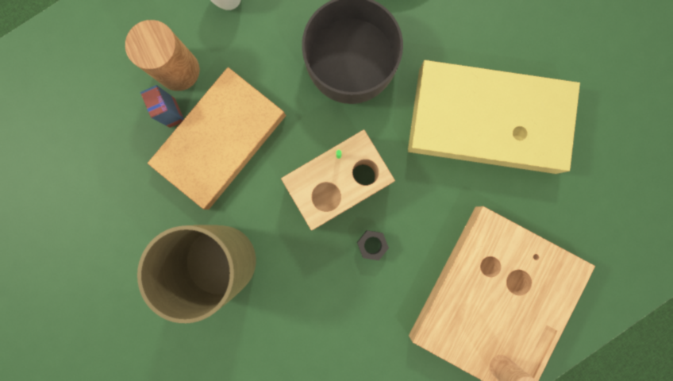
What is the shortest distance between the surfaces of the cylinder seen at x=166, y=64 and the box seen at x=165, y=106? About 0.9 cm.
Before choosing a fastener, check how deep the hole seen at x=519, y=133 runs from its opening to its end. About 0.9 cm.
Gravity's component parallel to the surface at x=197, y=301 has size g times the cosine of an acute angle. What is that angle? About 1°.
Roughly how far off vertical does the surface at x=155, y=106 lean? About 90°.
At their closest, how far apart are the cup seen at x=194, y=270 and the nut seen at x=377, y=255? About 12.1 cm.
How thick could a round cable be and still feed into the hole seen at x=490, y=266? About 2.4 cm.
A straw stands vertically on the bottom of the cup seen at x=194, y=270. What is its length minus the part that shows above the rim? About 11.1 cm.
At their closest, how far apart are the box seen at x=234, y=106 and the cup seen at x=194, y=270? About 2.0 cm.
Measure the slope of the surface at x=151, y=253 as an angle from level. About 89°.
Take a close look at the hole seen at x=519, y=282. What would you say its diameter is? About 2.9 cm.
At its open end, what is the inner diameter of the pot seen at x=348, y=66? About 10.7 cm.
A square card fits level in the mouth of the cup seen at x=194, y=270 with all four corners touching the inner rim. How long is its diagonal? About 8.2 cm.
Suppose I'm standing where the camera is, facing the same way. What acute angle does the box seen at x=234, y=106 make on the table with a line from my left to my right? About 51°.
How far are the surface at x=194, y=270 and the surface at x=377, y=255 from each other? About 21.7 cm.
